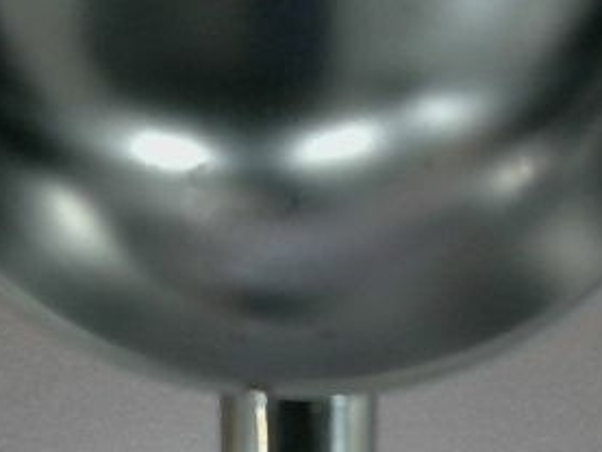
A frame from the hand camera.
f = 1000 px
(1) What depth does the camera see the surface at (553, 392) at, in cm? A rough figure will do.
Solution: 28
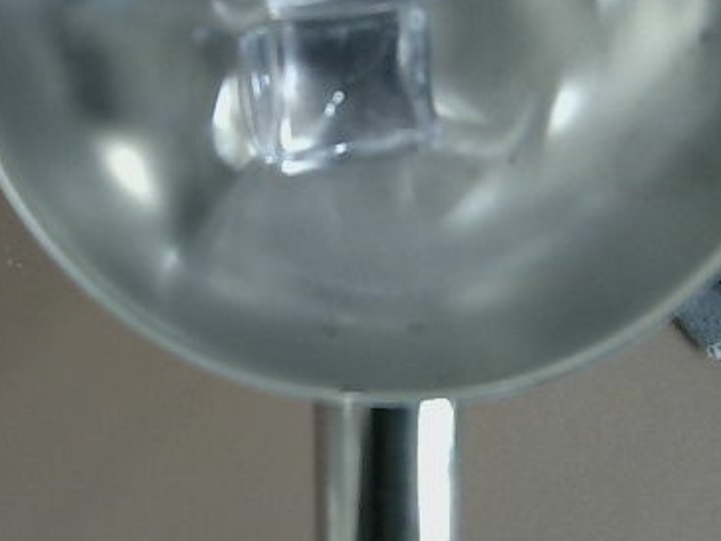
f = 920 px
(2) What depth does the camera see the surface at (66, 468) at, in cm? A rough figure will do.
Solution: 30
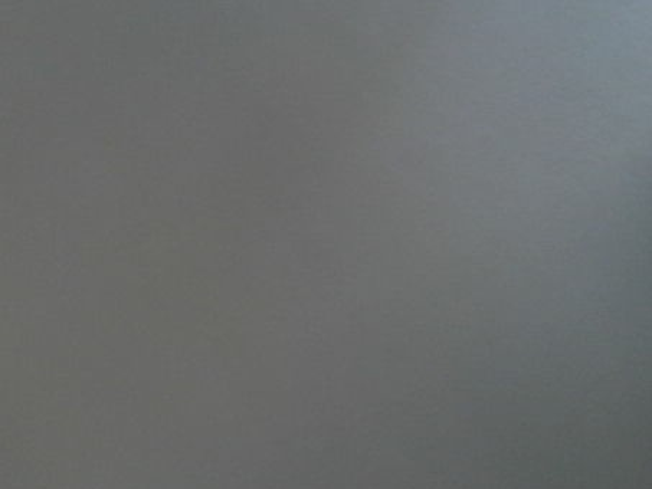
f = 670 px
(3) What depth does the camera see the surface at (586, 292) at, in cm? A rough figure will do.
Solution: 34
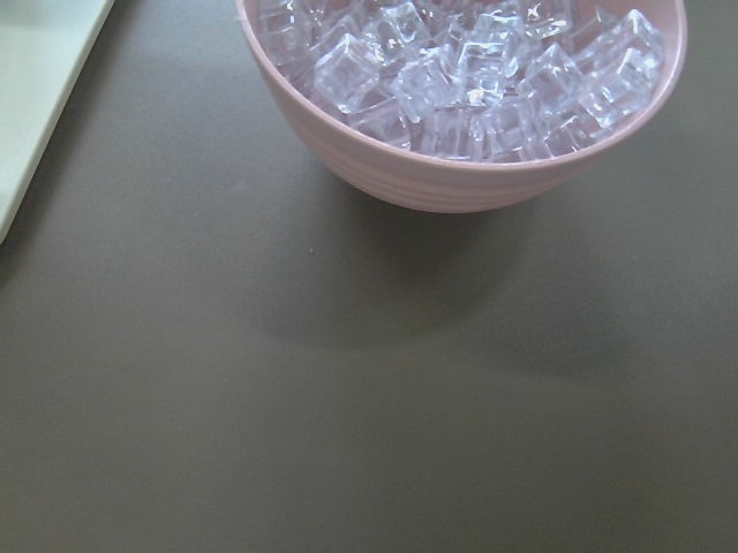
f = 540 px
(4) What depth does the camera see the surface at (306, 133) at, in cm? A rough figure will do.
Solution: 23
